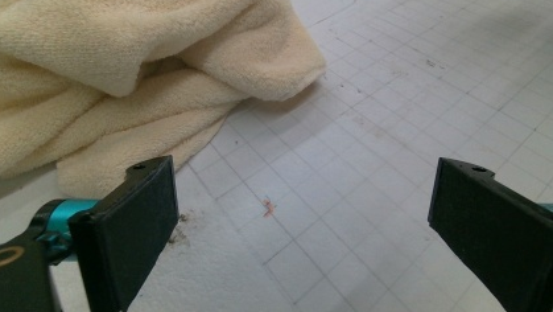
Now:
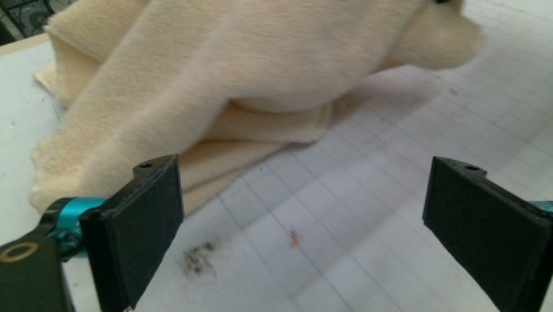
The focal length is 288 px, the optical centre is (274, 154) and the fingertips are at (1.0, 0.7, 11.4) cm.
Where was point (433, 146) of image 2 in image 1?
[409, 116]
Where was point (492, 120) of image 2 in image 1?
[467, 91]
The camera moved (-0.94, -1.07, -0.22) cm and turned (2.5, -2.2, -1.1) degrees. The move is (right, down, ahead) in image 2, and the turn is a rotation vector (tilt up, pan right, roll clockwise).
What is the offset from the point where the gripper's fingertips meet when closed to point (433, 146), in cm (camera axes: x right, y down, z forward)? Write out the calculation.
Same point in image 1: (409, 116)
Lens distortion: small
Without the rotation = (409, 116) rotated by (-2.5, 2.2, 1.1) degrees = (423, 131)
Shift in y = 131 - 146 = -15 px
Pixels from centre = 131 - 154 = -23 px
Depth = (focal length * move down - pixels from centre * move ahead) / shift = (288 * (-1.07) - (-23) * (-0.22)) / (-15) = (-308.16 - 5.06) / (-15) = -313.22 / (-15) = 20.9 cm
Right of the camera = (x - centre x) * depth / focal length = (433 - 274) * 20.9 / 288 = 11.5 cm
Down from the camera = (y - centre y) * depth / focal length = (146 - 154) * 20.9 / 288 = -0.6 cm
From the fingertips = (right, down, depth) - fingertips = (11.5, -0.6, 20.9) - (1.0, 0.7, 11.4) = (10.5, -1.3, 9.5) cm
Between the fingers? no
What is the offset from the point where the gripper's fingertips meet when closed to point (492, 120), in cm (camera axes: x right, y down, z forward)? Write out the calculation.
Same point in image 1: (467, 91)
Lens distortion: small
Without the rotation = (467, 91) rotated by (-2.5, 2.2, 1.1) degrees = (483, 106)
Shift in y = 106 - 120 = -14 px
Pixels from centre = 106 - 154 = -48 px
Depth = (focal length * move down - pixels from centre * move ahead) / shift = (288 * (-1.07) - (-48) * (-0.22)) / (-14) = (-308.16 - 10.56) / (-14) = -318.72 / (-14) = 22.8 cm
Right of the camera ~ 17.5 cm
Down from the camera ~ -2.7 cm
From the fingertips = (right, down, depth) - fingertips = (17.5, -2.7, 22.8) - (1.0, 0.7, 11.4) = (16.5, -3.4, 11.4) cm
Between the fingers? no
